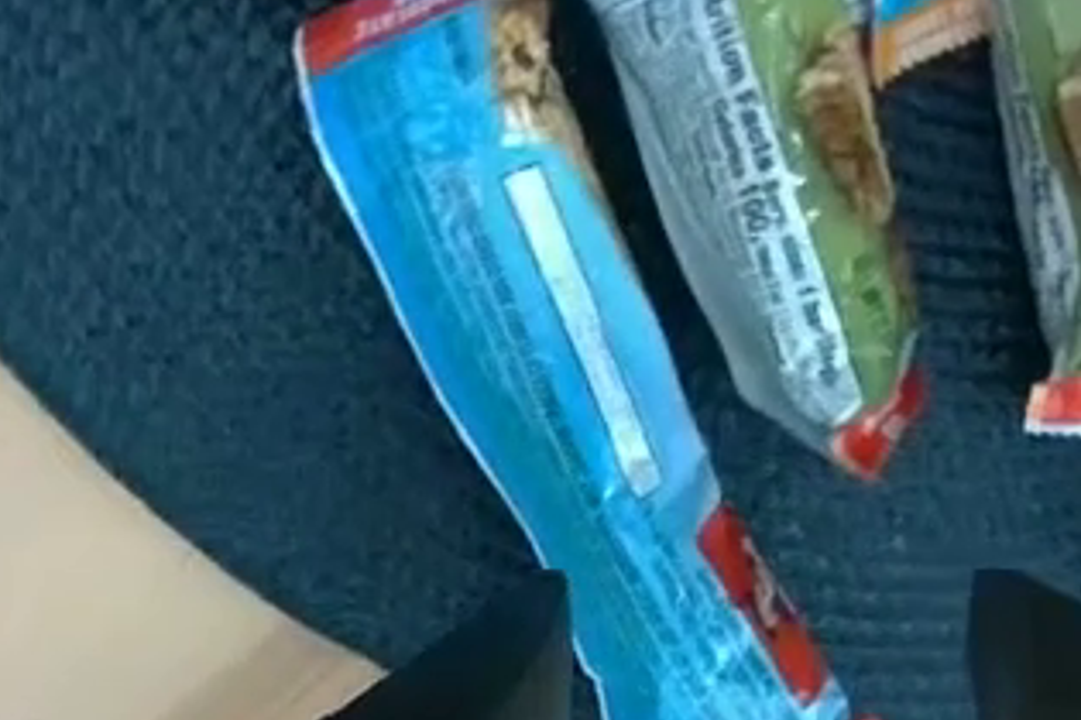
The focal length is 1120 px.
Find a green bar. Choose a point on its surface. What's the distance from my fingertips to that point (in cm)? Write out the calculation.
Where the fingertips would meet: at (796, 624), depth ~ 10.9 cm
Green bar: at (760, 190), depth ~ 15.5 cm
Ahead = object depth - fingertip depth = 15.5 - 10.9 = 4.6 cm
Right of the fingertips ~ -0.1 cm
Down from the fingertips ~ -5.2 cm
Total distance = sqrt(ahead**2 + right**2 + down**2) = sqrt(4.6**2 + (-0.1)**2 + (-5.2)**2) = 6.9 cm
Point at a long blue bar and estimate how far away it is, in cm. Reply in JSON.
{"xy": [578, 392], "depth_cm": 14.8}
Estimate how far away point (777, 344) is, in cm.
15.9
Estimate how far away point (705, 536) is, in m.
0.157
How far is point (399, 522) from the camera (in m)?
0.169
